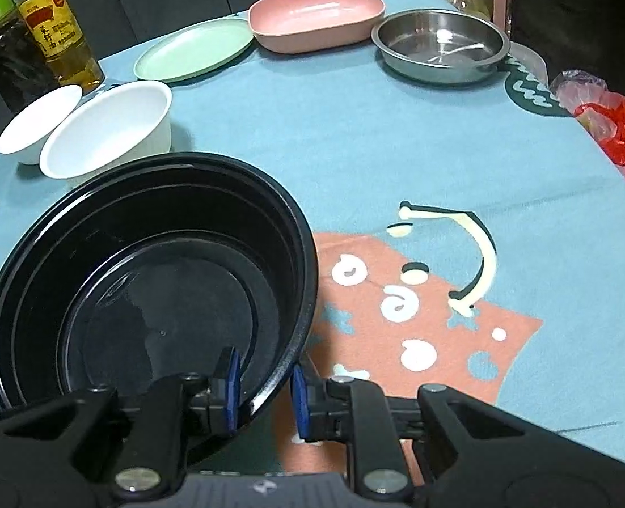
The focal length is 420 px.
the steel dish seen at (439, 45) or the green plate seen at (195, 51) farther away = green plate
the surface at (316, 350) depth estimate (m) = 0.196
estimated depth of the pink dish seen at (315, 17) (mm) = 418
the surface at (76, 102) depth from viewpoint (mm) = 326
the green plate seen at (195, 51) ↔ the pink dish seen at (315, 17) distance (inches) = 5.4
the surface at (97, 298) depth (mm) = 188
